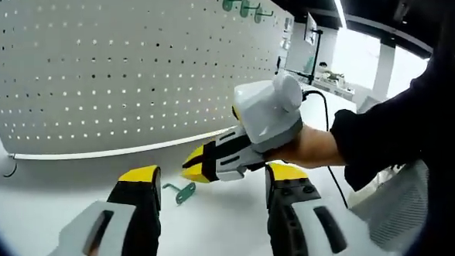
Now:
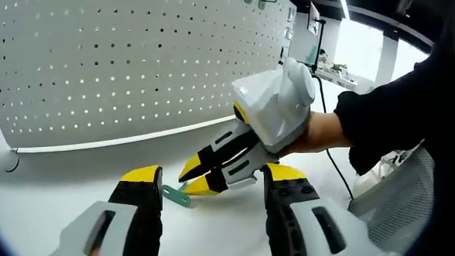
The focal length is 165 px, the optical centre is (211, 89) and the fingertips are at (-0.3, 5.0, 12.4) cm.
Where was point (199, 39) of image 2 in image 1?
[194, 54]
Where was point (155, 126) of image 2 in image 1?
[150, 138]
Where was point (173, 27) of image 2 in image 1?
[169, 42]
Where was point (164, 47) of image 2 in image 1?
[159, 62]
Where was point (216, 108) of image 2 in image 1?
[211, 121]
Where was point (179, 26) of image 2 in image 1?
[175, 41]
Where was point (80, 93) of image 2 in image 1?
[78, 105]
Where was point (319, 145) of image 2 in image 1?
[312, 158]
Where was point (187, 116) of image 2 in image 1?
[182, 129]
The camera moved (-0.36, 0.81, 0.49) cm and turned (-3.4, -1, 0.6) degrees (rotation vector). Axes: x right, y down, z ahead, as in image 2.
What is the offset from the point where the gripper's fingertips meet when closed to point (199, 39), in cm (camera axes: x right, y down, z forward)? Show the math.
Match in image 1: (194, 54)
Lens distortion: small
With the camera's turn undone = (194, 54) rotated by (3.4, 1, -0.6) degrees = (196, 44)
Parallax in y = 44 - 39 = 5 px, too small to triangulate
Estimated depth ≈ 28.8 cm
Right of the camera ≈ -2.2 cm
Down from the camera ≈ -9.1 cm
Offset = (right, down, depth) - fingertips = (-2.2, -9.1, 28.8) - (-0.3, 5.0, 12.4) = (-1.9, -14.1, 16.4) cm
Between the fingers? no
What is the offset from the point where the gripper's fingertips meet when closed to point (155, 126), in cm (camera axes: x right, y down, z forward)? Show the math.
Match in image 1: (150, 138)
Lens distortion: small
With the camera's turn undone = (150, 138) rotated by (3.4, 1, -0.6) degrees = (155, 128)
Parallax in y = 128 - 126 = 2 px, too small to triangulate
Estimated depth ≈ 29.9 cm
Right of the camera ≈ -10.8 cm
Down from the camera ≈ 7.0 cm
Offset = (right, down, depth) - fingertips = (-10.8, 7.0, 29.9) - (-0.3, 5.0, 12.4) = (-10.5, 2.0, 17.5) cm
Between the fingers? no
